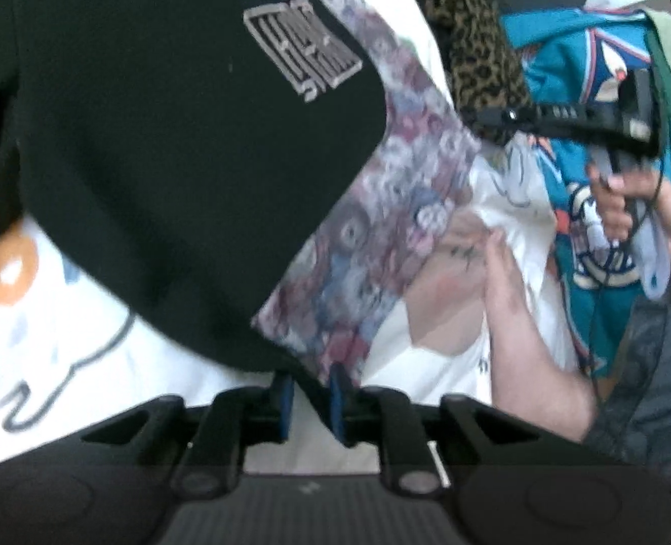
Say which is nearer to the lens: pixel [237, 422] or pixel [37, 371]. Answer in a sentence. It's pixel [237, 422].
